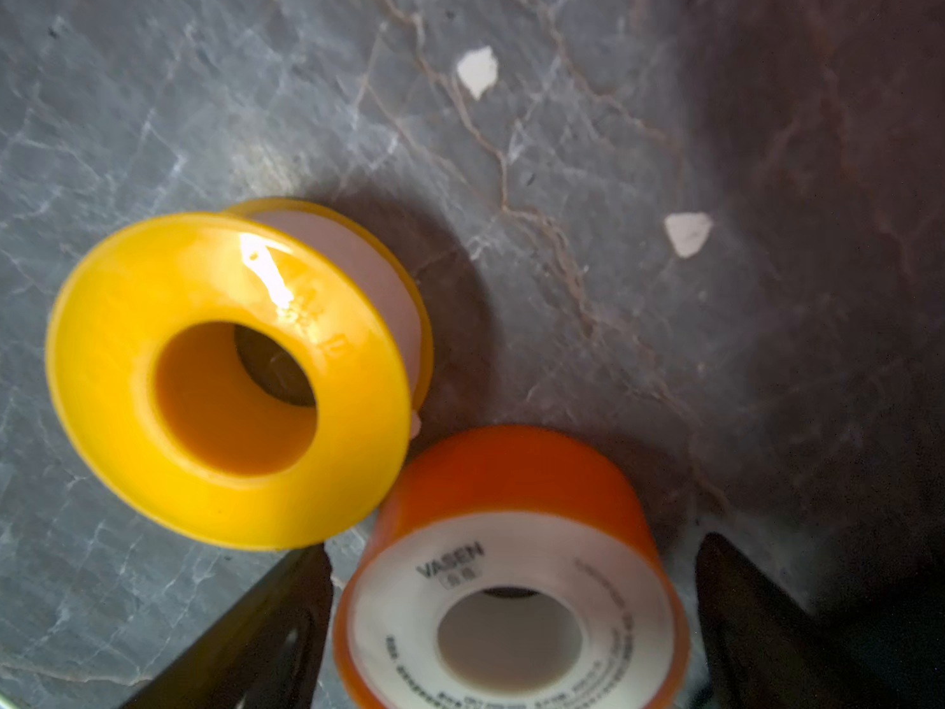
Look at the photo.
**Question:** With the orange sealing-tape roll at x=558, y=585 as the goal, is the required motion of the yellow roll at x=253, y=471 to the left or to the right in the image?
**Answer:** Right.

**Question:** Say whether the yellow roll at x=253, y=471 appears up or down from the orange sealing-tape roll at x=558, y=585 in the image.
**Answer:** Up.

